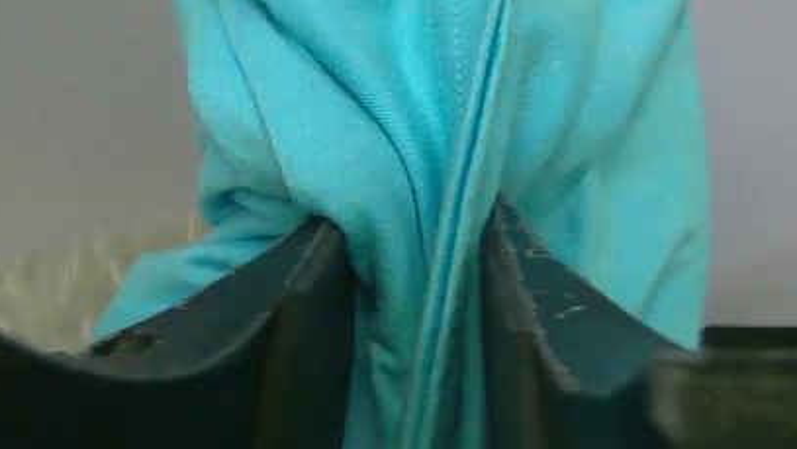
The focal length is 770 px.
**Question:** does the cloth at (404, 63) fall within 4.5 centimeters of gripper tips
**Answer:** yes

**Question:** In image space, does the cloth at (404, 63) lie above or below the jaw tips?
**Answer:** above

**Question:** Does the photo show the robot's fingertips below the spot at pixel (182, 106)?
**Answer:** yes

